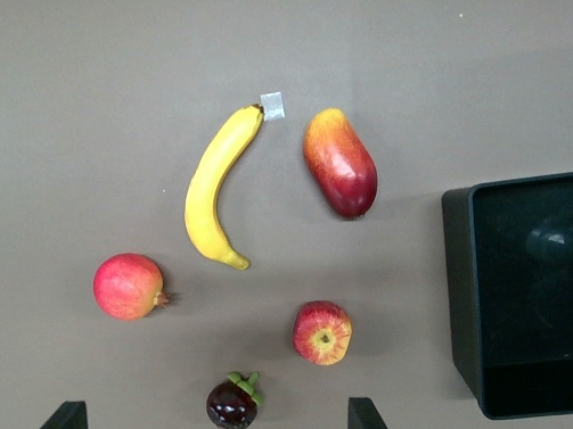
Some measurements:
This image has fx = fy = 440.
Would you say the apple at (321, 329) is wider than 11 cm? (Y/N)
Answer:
N
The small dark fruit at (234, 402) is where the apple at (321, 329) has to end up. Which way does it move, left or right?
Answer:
left
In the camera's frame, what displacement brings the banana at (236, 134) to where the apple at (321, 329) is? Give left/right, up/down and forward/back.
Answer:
9.3 cm to the right / 21.3 cm down / 1.0 cm back
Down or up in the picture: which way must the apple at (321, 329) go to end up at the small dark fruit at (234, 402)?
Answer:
down
